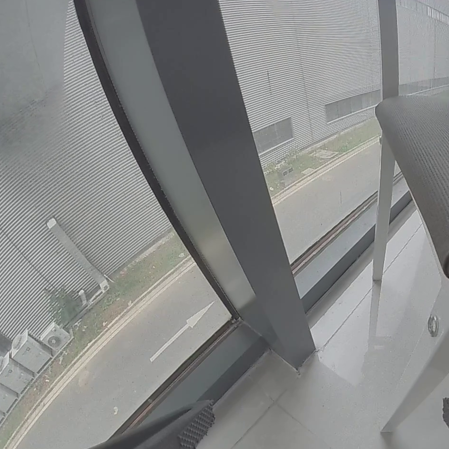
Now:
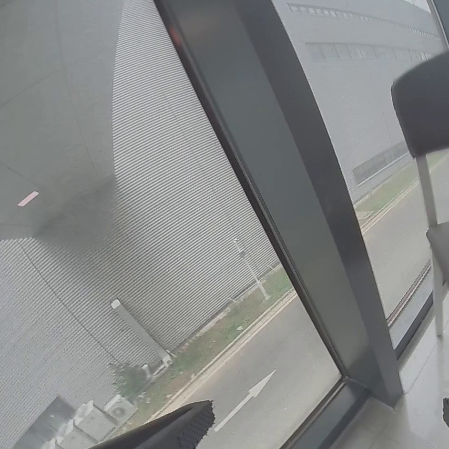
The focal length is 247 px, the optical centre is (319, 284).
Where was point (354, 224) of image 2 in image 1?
[211, 31]
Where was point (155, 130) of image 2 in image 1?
out of view
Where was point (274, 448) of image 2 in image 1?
[138, 407]
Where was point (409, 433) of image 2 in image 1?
[312, 409]
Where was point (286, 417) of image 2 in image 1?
[150, 369]
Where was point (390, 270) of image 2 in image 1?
[322, 183]
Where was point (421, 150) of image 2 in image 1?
out of view
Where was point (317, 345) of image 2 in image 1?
[191, 272]
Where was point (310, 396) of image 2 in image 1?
[185, 343]
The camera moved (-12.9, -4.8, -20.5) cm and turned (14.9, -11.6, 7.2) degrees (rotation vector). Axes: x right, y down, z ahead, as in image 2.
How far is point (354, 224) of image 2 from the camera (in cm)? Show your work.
In image 1: (211, 31)
Lens distortion: too large to triangulate
Estimated depth ≈ 39.3 cm
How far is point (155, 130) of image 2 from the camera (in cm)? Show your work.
In image 1: out of view, so can't triangulate
Estimated depth ≈ 30.6 cm
